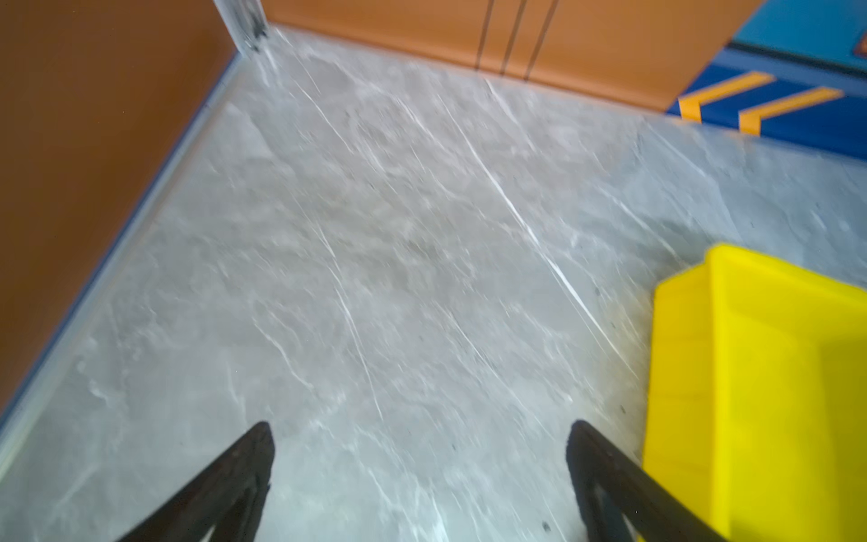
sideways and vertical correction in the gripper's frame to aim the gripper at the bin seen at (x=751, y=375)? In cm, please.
The gripper should go 30.4 cm right and 12.6 cm down.
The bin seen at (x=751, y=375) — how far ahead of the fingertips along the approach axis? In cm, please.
About 14.8 cm along the axis.
